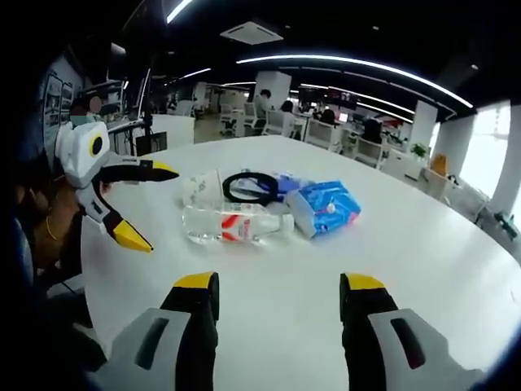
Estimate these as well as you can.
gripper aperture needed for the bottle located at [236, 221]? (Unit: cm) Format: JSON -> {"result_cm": 6.2}
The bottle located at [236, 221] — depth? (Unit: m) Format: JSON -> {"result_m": 0.258}
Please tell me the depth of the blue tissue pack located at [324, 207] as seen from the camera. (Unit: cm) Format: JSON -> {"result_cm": 31.4}
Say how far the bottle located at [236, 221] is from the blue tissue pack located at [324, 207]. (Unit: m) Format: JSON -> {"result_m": 0.161}
